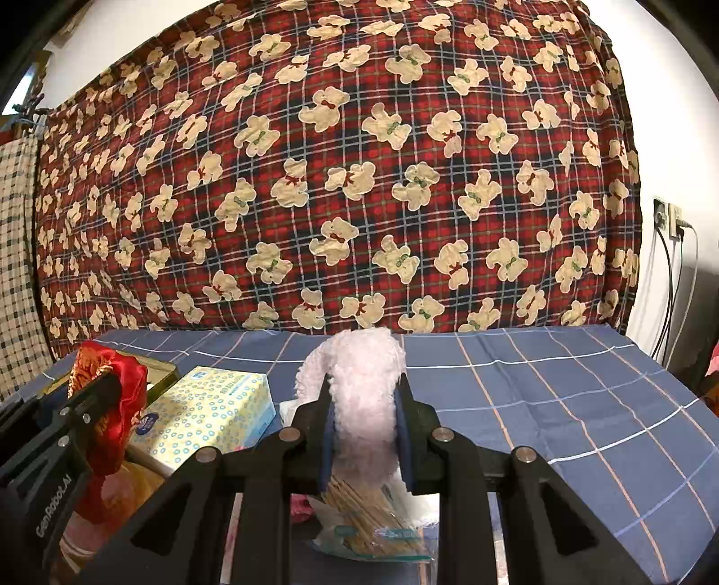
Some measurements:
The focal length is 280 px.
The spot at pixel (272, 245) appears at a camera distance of 40.7 cm.
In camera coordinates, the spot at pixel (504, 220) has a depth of 38.6 cm.
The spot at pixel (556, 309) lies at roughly 42.5 cm from the camera.
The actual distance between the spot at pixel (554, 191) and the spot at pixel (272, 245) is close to 47.4 cm.
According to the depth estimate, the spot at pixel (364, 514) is 13.1 cm from the camera.
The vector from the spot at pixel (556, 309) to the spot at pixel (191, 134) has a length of 72.7 cm.
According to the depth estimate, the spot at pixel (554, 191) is 34.7 cm from the camera.
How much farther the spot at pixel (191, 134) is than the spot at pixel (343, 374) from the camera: 23.4 cm.
